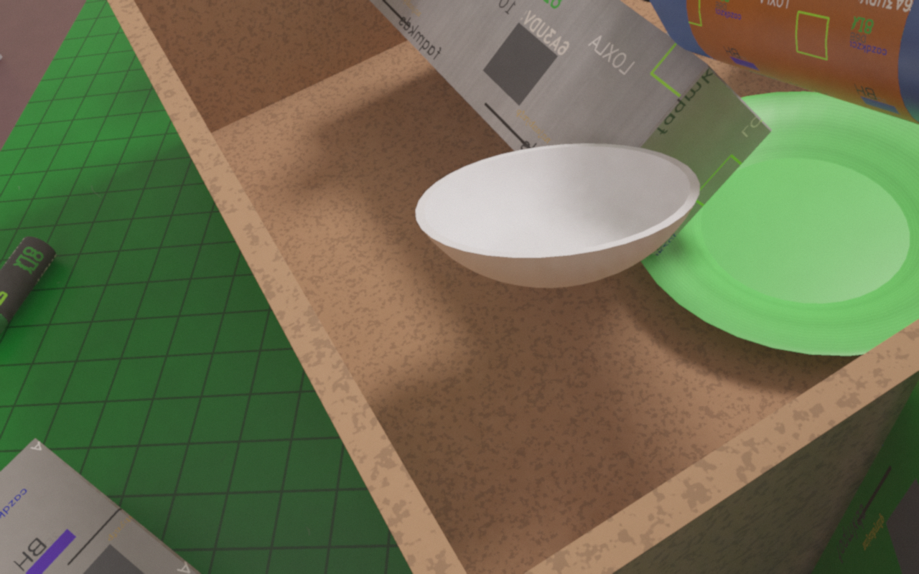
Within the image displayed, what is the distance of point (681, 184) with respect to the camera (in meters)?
0.27

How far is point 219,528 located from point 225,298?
0.408 feet

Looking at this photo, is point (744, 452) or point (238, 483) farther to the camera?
point (238, 483)

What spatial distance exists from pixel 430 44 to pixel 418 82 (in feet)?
0.37

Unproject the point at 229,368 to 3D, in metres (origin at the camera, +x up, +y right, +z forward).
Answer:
(-0.039, -0.110, 0.380)

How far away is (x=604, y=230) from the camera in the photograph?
28.3 cm

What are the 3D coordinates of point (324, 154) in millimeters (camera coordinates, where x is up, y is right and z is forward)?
(76, -78, 461)

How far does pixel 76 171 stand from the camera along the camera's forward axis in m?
0.49

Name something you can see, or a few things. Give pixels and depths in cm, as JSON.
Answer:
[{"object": "bowl", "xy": [558, 212], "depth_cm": 30.0}]

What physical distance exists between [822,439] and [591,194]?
0.566 ft

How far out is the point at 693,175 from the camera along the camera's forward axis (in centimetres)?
26.4

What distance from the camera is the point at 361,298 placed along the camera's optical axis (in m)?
0.39

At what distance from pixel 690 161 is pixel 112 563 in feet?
0.85

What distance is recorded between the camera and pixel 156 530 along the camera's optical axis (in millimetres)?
334

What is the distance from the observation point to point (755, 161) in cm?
39.8

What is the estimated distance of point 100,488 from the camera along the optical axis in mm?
351

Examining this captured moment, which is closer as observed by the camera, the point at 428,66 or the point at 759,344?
the point at 759,344
